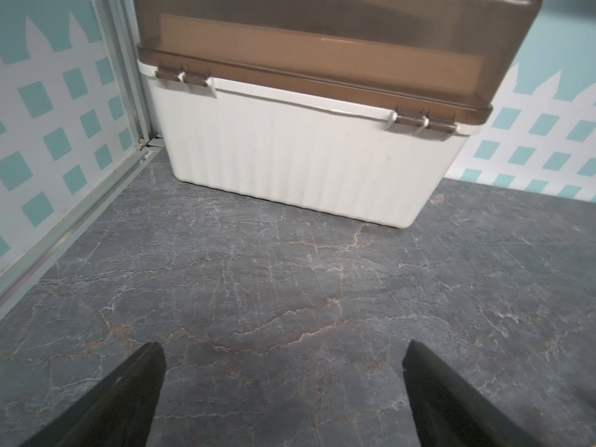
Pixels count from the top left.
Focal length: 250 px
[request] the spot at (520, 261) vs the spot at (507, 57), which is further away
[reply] spot at (520, 261)
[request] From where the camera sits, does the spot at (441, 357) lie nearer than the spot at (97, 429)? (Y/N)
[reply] N.
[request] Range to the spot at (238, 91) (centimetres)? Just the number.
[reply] 21.5
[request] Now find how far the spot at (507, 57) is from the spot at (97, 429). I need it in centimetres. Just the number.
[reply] 29.4
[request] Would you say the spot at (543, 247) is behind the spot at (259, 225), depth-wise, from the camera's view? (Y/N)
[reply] Y.
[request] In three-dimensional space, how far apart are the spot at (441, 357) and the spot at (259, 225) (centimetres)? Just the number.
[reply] 19.9
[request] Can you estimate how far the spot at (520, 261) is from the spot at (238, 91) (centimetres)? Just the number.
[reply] 35.4
